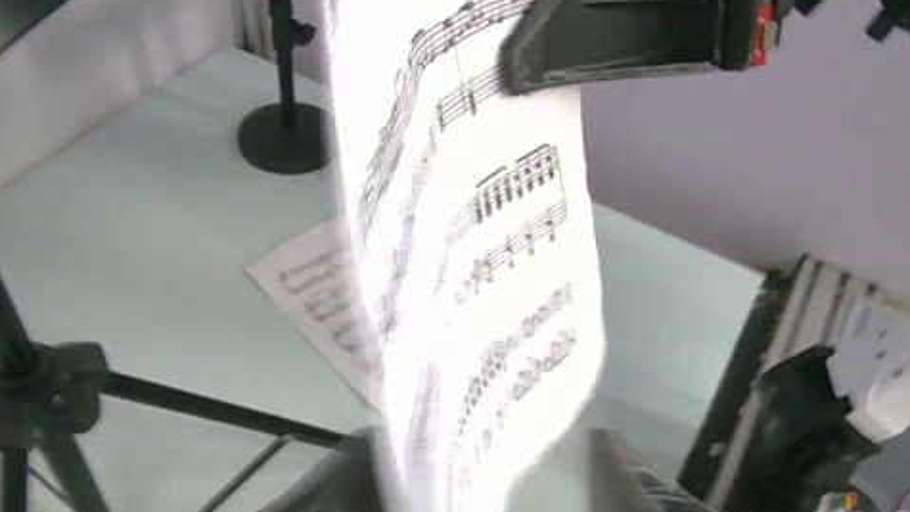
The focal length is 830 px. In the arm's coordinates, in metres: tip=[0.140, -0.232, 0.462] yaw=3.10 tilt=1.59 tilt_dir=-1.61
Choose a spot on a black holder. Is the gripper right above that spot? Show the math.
Black holder: at (39, 380)
Going straight down, the gripper lands: below the picture
Gap right in the picture ≈ -0.191 m
Gap up in the picture ≈ 0.155 m
Picture right, in the arm's axes = (cos(yaw), sin(yaw)) = (cos(3.10), sin(3.10)) = (-0.999, 0.042)
Picture up, in the arm's axes = (-sin(yaw), cos(yaw)) = (-0.042, -0.999)
Move = gap right × picture right + gap up × picture up = -0.191 × (-0.999, 0.042) + 0.155 × (-0.042, -0.999) = (0.184, -0.163) m
Goal = tip + move = (0.140, -0.232) + (0.184, -0.163) = (0.324, -0.395) m
Length of the move = √(0.184² + (-0.163)²) = 0.246 m
Lined up (within 0.02 m)? 0.246 ≥ 0.02, so no
